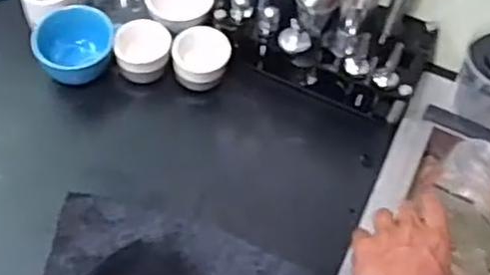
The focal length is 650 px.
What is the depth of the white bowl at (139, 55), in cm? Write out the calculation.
Opposite edges: (142, 18), (142, 84)
Real size ≈ 8.0 cm
Size in the image = 84 - 18 = 66 px
Distance from the camera = focal length * real size / size in the image = 650 * 8.0 / 66 = 78.8 cm
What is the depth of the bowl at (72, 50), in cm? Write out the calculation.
Opposite edges: (30, 45), (113, 45)
Real size ≈ 10.1 cm
Size in the image = 113 - 30 = 83 px
Distance from the camera = focal length * real size / size in the image = 650 * 10.1 / 83 = 79.1 cm
